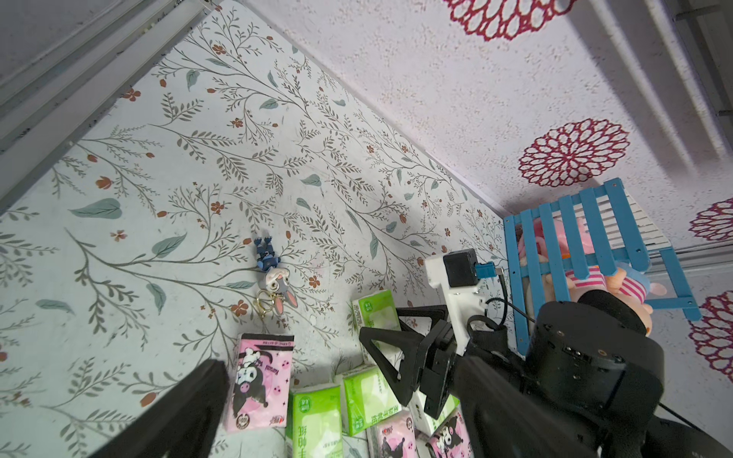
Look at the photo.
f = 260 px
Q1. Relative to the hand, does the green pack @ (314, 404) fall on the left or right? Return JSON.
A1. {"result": "left"}

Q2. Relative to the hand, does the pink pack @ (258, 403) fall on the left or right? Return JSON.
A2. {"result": "left"}

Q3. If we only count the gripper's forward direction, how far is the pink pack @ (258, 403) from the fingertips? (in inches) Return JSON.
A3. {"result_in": 3.0}

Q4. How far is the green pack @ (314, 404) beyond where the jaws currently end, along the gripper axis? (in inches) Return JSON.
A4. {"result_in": 3.5}

